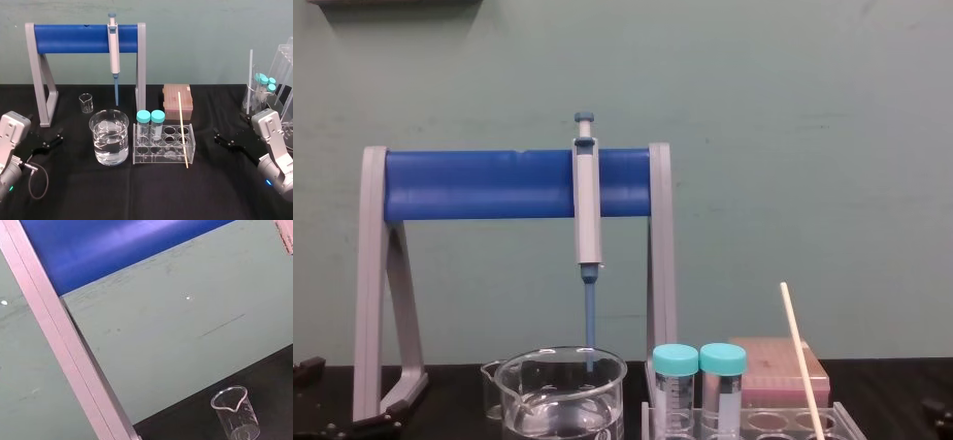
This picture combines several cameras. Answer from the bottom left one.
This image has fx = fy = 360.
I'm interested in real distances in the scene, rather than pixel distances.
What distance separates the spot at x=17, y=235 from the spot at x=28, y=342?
roughly 0.441 meters

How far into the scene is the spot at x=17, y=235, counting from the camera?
roughly 0.264 meters

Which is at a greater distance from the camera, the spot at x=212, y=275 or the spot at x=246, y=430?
the spot at x=212, y=275

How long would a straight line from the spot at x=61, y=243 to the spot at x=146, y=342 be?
roughly 0.464 meters

